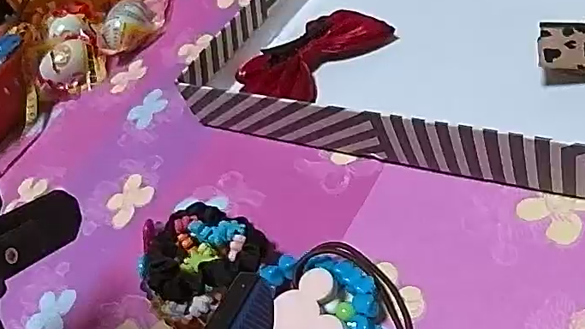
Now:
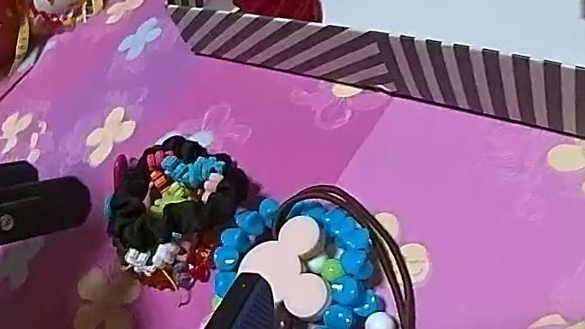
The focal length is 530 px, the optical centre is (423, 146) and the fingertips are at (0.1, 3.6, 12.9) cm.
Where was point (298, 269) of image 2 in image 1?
[317, 312]
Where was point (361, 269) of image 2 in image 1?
[369, 309]
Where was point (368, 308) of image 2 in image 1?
out of view
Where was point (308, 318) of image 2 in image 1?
out of view
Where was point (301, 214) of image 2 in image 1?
[315, 267]
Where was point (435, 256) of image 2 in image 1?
[429, 296]
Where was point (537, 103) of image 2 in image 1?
[505, 166]
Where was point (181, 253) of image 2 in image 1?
[213, 303]
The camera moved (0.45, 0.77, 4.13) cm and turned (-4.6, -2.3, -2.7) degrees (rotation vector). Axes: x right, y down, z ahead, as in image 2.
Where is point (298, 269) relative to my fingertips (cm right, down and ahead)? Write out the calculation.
Same point in image 1: (317, 312)
Lens distortion: small
Corrected for the turn = (317, 312) rotated by (4.6, 2.3, 2.7) degrees = (334, 261)
Shift in x = 334 - 298 = 36 px
Pixels from centre = 334 - 423 = -89 px
Depth = (focal length * move right - pixels from centre * move ahead) / shift = (530 * 0.45 - (-89) * 4.13) / 36 = (238.5 - (-367.57)) / 36 = 606.07 / 36 = 16.8 cm
Right of the camera ~ -4.1 cm
Down from the camera ~ 4.1 cm
From the fingertips = (right, down, depth) - fingertips = (-4.1, 4.1, 16.8) - (0.1, 3.6, 12.9) = (-4.2, 0.5, 3.9) cm
Would the fingertips close on that exact spot? no
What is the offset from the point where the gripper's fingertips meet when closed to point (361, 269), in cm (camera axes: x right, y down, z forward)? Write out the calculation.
Same point in image 1: (369, 309)
Lens distortion: small
Corrected for the turn = (369, 309) rotated by (4.6, 2.3, 2.7) degrees = (385, 261)
Shift in x = 385 - 361 = 24 px
Pixels from centre = 385 - 423 = -38 px
Depth = (focal length * move right - pixels from centre * move ahead) / shift = (530 * 0.45 - (-38) * 4.13) / 24 = (238.5 - (-156.94)) / 24 = 395.44 / 24 = 16.5 cm
Right of the camera = (x - centre x) * depth / focal length = (361 - 423) * 16.5 / 530 = -1.9 cm
Down from the camera = (y - centre y) * depth / focal length = (269 - 146) * 16.5 / 530 = 3.8 cm
From the fingertips = (right, down, depth) - fingertips = (-1.9, 3.8, 16.5) - (0.1, 3.6, 12.9) = (-2.0, 0.2, 3.6) cm
Would the fingertips close on that exact spot? no
